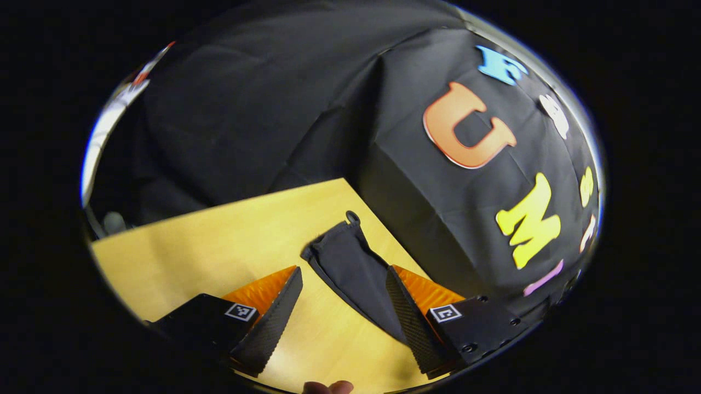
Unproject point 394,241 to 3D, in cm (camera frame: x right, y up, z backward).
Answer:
(15.5, -16.0, -58.6)

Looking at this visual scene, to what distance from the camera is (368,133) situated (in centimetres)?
53.9

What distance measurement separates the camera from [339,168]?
639mm

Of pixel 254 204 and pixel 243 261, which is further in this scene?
pixel 254 204

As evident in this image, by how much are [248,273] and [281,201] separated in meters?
0.180

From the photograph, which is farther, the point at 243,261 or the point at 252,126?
the point at 252,126

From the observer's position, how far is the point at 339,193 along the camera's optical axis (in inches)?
21.01

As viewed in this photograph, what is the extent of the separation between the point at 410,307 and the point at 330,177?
616 mm

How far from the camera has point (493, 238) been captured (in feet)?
1.458

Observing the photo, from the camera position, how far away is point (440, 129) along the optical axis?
45.6 cm

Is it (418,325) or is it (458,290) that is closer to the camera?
(418,325)

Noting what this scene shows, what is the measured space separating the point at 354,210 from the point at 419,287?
432 mm

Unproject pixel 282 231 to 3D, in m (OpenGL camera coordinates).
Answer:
(-0.119, -0.061, -0.288)

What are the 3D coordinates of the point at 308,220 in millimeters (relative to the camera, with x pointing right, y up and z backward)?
(-88, -47, -354)

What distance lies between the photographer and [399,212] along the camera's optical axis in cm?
56.8

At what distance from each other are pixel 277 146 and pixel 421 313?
0.656 metres

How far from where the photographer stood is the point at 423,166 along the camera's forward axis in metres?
0.498

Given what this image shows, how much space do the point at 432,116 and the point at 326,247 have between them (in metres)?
0.524

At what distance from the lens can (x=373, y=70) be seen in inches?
17.55

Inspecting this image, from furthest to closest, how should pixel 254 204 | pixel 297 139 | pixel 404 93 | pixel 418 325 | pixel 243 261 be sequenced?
pixel 297 139 → pixel 404 93 → pixel 254 204 → pixel 243 261 → pixel 418 325

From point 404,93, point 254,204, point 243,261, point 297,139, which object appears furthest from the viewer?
point 297,139

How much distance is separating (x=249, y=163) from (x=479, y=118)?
83.4 cm

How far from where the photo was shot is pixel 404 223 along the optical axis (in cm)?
57.1
